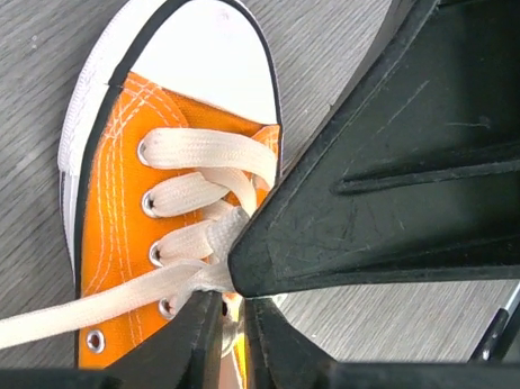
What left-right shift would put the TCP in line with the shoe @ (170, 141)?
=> left: 0.018 meters
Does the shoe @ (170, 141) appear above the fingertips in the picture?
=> yep
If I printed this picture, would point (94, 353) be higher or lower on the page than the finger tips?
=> lower
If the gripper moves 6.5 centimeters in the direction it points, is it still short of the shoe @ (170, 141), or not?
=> nope
